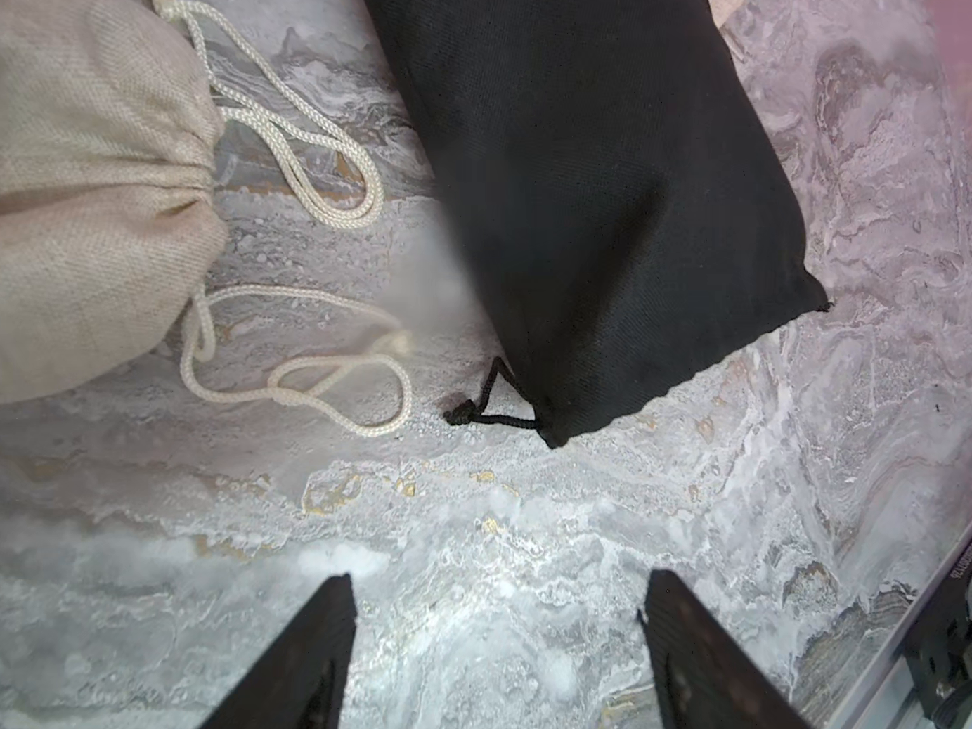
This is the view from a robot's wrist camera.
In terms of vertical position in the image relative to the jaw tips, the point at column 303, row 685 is further down.
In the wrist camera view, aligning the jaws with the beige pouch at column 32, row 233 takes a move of 104 mm to the left and 58 mm up.
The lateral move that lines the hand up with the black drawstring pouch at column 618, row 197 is 42 mm to the right.
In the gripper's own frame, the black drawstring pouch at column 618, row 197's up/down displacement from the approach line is 50 mm up.
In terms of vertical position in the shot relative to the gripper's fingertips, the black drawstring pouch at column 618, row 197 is further up.
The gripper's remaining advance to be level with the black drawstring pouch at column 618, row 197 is 110 mm.
